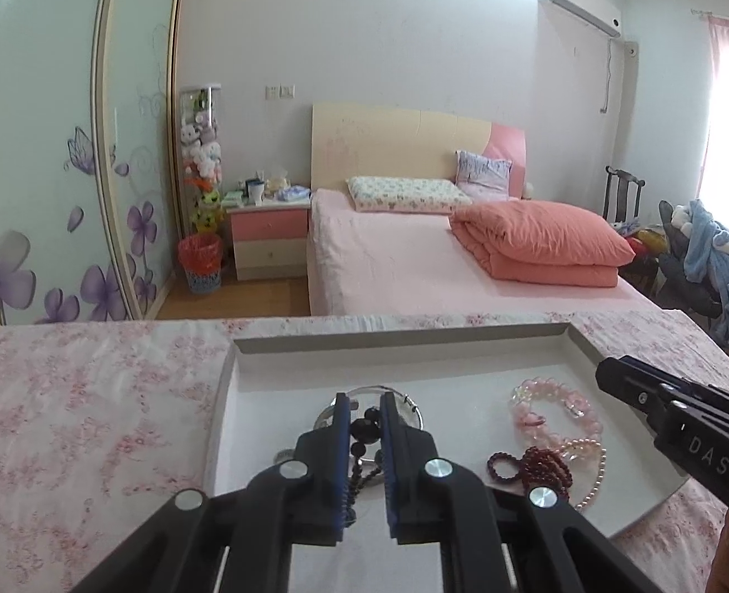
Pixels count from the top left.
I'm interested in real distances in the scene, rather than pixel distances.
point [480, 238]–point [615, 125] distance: 2.4 m
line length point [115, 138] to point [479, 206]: 1.6 m
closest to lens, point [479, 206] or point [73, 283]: point [73, 283]
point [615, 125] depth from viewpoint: 2.2 m
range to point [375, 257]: 1.3 m
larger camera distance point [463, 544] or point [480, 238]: point [480, 238]
